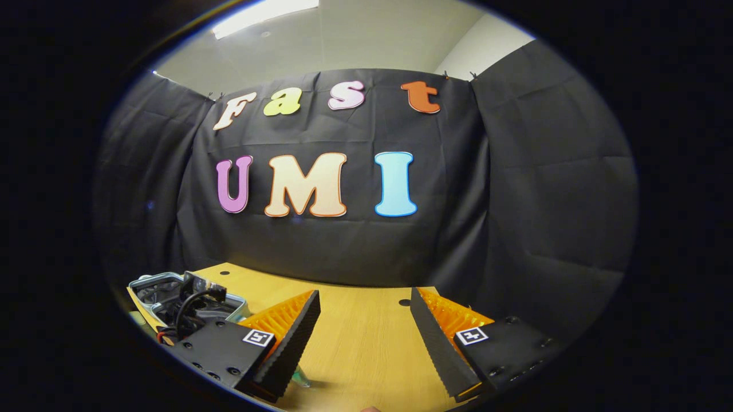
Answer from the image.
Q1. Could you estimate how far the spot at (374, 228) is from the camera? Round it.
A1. 74 cm

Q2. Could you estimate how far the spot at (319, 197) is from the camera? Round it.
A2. 75 cm

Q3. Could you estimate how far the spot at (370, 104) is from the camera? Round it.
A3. 79 cm

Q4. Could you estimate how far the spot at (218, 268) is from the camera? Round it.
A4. 69 cm

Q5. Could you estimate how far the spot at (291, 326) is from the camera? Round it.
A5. 9 cm

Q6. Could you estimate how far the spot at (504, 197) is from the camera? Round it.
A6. 65 cm

